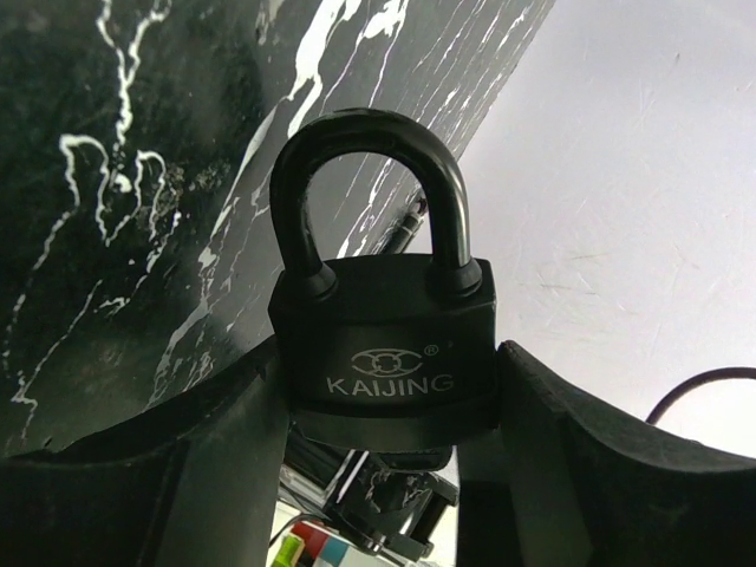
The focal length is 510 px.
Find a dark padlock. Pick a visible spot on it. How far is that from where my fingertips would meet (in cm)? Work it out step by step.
Where the fingertips would meet: pixel (393, 349), depth ~ 14.9 cm
Dark padlock: pixel (380, 318), depth ~ 11.1 cm
Ahead = object depth - fingertip depth = 11.1 - 14.9 = -3.8 cm
Right of the fingertips ~ -0.2 cm
Down from the fingertips ~ -1.1 cm
Total distance = sqrt(ahead**2 + right**2 + down**2) = sqrt((-3.8)**2 + (-0.2)**2 + (-1.1)**2) = 4.0 cm
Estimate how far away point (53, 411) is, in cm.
8.5
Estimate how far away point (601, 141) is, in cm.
59.7
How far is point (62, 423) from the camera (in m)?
0.09
